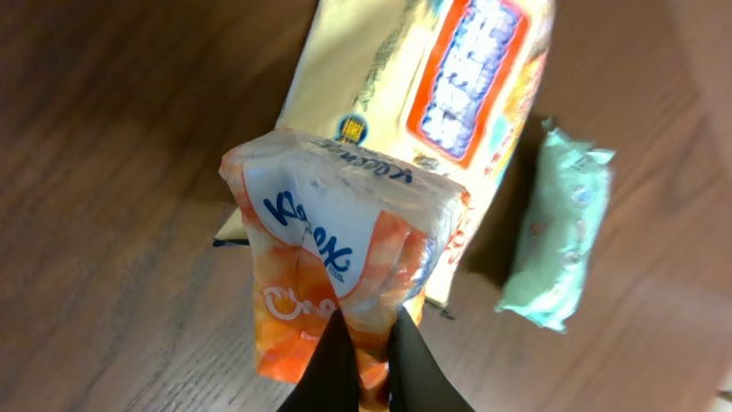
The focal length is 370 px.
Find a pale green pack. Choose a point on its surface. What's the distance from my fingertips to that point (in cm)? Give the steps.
Where the fingertips would meet: at (361, 340), depth ~ 9.5 cm
Pale green pack: at (563, 219), depth ~ 21.2 cm
Ahead = object depth - fingertip depth = 21.2 - 9.5 = 11.7 cm
Right of the fingertips ~ 11.5 cm
Down from the fingertips ~ -2.6 cm
Straight-line distance = sqrt(ahead**2 + right**2 + down**2) = sqrt(11.7**2 + 11.5**2 + (-2.6)**2) = 16.6 cm
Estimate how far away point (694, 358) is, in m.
0.359
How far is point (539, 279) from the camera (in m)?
0.214
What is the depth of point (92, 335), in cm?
15.4
